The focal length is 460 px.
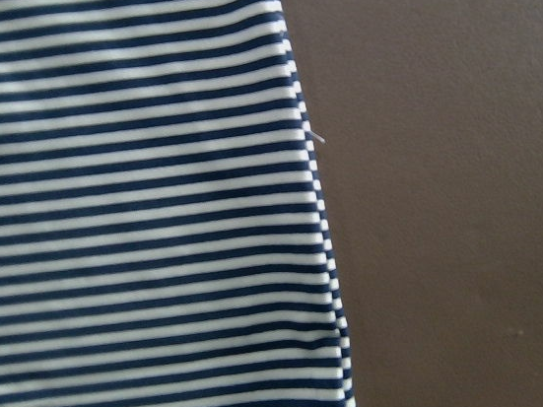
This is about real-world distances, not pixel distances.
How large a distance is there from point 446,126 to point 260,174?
0.207 ft

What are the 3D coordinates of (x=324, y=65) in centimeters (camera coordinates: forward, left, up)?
(14.6, -1.7, 4.5)

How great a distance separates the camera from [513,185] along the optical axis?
0.489 ft

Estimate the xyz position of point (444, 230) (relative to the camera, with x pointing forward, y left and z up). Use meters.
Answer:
(0.149, -0.057, -0.009)

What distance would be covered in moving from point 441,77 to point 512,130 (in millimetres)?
30

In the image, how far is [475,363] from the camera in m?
0.151

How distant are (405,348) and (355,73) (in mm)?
92

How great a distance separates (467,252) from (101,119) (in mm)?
127

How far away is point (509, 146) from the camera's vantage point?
0.148 metres

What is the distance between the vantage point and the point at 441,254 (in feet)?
0.491

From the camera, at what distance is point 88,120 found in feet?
0.482

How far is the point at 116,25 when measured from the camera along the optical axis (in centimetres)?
14.5

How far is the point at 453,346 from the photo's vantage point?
0.495ft

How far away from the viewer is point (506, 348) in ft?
0.497

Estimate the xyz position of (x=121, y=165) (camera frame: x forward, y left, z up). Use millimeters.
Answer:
(147, 48, 12)

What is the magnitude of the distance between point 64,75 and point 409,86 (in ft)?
0.365

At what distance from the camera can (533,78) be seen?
14.7 centimetres

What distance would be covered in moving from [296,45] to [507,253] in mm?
98
